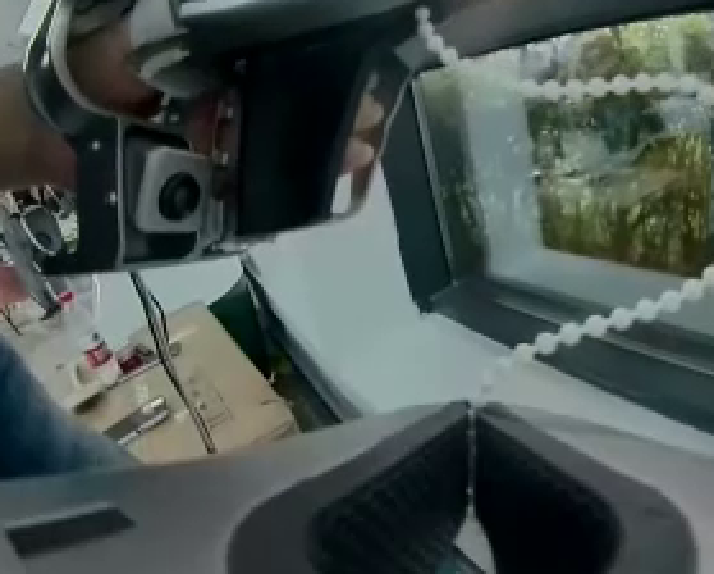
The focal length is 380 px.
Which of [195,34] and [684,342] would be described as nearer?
[195,34]

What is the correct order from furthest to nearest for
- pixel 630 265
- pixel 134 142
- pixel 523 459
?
pixel 630 265, pixel 134 142, pixel 523 459

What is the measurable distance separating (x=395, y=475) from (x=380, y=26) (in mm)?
116

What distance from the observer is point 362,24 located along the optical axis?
95mm

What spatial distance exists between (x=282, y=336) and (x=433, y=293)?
0.759m

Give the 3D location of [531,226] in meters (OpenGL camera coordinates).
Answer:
(0.387, 0.129, -0.798)

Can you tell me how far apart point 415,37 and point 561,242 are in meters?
0.761

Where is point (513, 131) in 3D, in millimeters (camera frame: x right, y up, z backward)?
(320, 326, -721)

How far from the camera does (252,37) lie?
0.331ft

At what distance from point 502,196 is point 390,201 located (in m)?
0.265

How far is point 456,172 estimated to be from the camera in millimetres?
891

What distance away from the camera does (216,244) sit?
17.3 cm

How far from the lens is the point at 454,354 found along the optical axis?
81.2 cm

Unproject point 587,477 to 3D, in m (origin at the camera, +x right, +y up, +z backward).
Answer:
(0.041, -0.039, -0.063)

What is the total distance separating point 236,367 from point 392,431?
0.791 m

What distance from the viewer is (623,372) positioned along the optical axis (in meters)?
0.547

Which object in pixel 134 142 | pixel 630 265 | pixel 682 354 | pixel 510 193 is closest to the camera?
pixel 134 142

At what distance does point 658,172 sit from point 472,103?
0.458m

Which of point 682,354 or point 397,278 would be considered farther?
point 397,278

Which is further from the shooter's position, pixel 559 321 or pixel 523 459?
pixel 559 321

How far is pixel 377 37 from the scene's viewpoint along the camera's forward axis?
0.103 meters

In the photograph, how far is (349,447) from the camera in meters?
0.087

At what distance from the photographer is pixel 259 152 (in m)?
0.145
